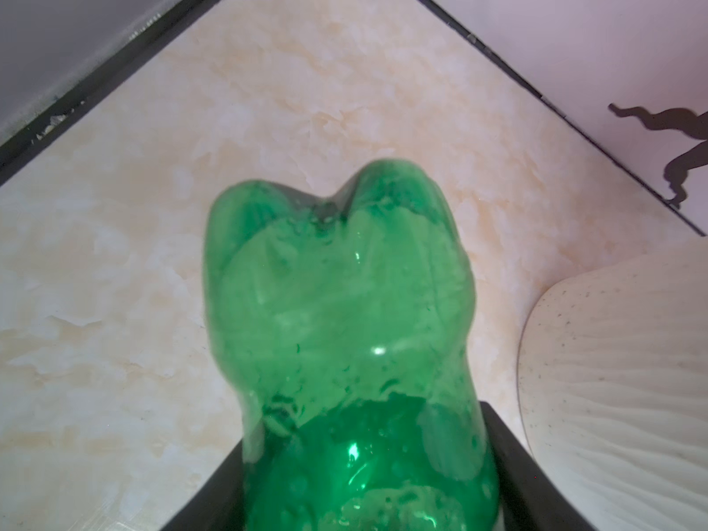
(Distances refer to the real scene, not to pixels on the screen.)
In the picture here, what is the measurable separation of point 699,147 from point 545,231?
0.258m

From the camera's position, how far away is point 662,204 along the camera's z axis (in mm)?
409

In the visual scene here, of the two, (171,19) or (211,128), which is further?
(171,19)

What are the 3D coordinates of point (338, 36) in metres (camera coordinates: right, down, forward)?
(-0.015, -0.218, 0.295)

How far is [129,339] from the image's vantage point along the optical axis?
0.666ft

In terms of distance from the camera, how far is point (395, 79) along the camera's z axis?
0.990 ft

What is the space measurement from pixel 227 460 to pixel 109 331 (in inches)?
7.01

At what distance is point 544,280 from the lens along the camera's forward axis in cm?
29.6

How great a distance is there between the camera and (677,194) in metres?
0.394

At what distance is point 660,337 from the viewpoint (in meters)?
0.162

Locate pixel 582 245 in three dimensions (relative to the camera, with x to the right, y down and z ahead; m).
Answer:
(0.263, -0.022, 0.320)

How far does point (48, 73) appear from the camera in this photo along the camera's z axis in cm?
25.8

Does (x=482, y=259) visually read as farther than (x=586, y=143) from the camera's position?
No

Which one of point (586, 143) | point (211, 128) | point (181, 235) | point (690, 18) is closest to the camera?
point (181, 235)

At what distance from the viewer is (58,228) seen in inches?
8.13

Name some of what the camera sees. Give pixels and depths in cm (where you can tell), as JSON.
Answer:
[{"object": "bin", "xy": [659, 368], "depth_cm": 15.8}, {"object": "table", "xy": [84, 275], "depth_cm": 20.4}, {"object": "green bottle", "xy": [340, 321]}]

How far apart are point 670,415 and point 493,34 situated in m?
0.411

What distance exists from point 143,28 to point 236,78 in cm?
12.9
